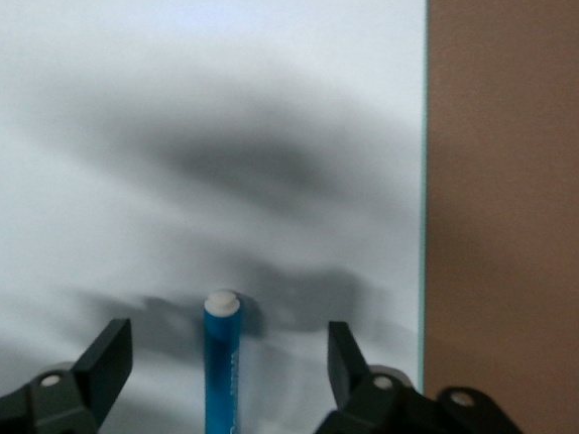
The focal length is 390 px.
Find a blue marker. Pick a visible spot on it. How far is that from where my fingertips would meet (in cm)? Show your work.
Where the fingertips would meet: pixel (232, 335), depth ~ 16.4 cm
Blue marker: pixel (223, 363), depth ~ 16.7 cm
Ahead = object depth - fingertip depth = 16.7 - 16.4 = 0.3 cm
Right of the fingertips ~ -0.4 cm
Down from the fingertips ~ 1.4 cm
Total distance = sqrt(ahead**2 + right**2 + down**2) = sqrt(0.3**2 + (-0.4)**2 + 1.4**2) = 1.5 cm
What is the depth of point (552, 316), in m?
0.176
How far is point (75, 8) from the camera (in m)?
0.148
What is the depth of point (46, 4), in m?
0.148
